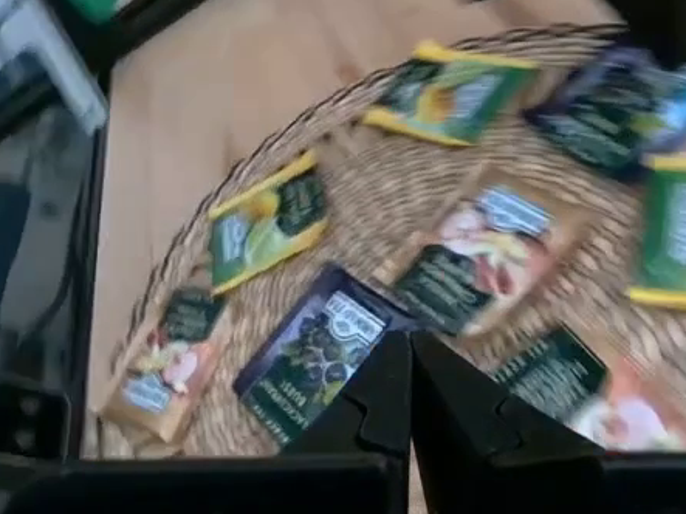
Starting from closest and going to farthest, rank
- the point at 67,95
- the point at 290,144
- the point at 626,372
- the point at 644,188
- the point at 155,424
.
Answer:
the point at 626,372 → the point at 644,188 → the point at 155,424 → the point at 290,144 → the point at 67,95

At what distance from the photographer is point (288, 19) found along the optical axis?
1.402 ft

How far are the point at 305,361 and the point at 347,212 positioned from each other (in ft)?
0.27

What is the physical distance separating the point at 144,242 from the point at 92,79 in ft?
0.89

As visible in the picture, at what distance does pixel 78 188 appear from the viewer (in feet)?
1.44

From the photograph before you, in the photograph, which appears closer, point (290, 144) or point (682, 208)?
point (682, 208)

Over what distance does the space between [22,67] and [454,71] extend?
50.4cm

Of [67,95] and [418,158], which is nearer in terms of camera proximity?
[418,158]

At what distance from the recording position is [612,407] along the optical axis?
154mm

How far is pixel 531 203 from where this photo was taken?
21.1 cm

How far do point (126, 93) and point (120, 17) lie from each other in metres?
0.13

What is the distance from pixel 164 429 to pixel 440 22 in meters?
0.28

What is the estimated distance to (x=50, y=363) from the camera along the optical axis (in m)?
0.29

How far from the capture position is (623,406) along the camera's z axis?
153 mm

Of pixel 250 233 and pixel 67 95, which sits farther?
pixel 67 95

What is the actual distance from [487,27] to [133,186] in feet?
0.90

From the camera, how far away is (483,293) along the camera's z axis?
0.20m

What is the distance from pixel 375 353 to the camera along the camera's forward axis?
3.64 inches

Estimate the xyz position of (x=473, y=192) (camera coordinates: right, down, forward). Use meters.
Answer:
(0.059, -0.029, 0.227)

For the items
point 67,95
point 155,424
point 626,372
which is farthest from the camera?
point 67,95

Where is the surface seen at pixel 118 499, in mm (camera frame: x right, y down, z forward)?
(-16, 17, 36)

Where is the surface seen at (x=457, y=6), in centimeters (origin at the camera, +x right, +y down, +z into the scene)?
(7.4, -16.1, 32.4)

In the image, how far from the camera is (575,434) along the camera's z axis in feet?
0.20
